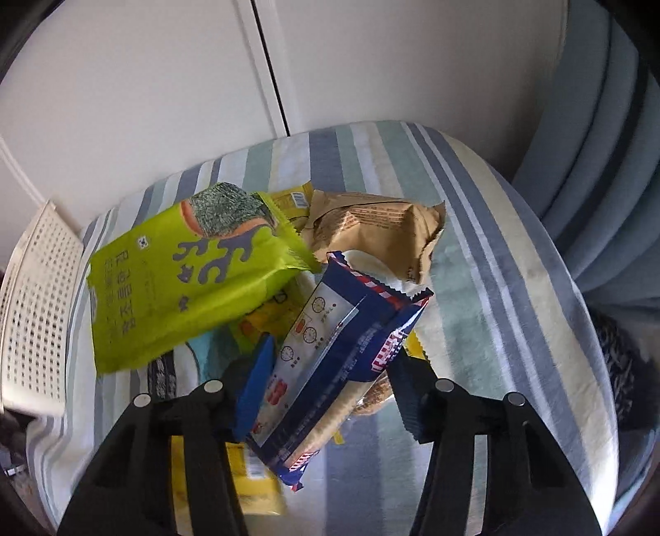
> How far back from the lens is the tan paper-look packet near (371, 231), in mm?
Looks like 153 mm.
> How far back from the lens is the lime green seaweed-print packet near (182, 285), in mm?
Looks like 107 mm.
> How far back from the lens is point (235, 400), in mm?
Looks like 70 mm.
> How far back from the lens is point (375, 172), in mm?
Looks like 222 mm.
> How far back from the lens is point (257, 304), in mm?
Looks like 117 mm.
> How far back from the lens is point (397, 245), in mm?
Looks like 151 mm.
